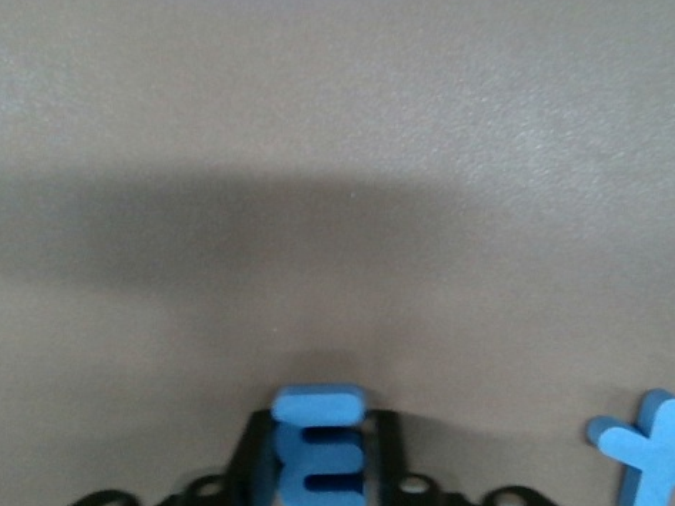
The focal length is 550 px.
> depth of the spot at (457, 355)
(in millimeters)
149 millimeters
> If I'm looking through this camera, how far away is the spot at (231, 30) (millimeters)?
143 millimeters
> I want to know how far the spot at (244, 205) is from the camera. (in millimeters)
148 millimeters
> How far is the spot at (82, 308) from me, looking through this camera (millimeters)?
156 millimeters
> From the spot at (244, 205), how far is the spot at (457, 355) (millimeters)?
70 millimeters
> The spot at (337, 76) is how far from the camera (millimeters)?
142 millimeters
> how far away is the spot at (343, 244) from the camera in this shot
(in millimeters)
148 millimeters
> Depth reading at the spot at (286, 208) (millimeters)?
148 millimeters
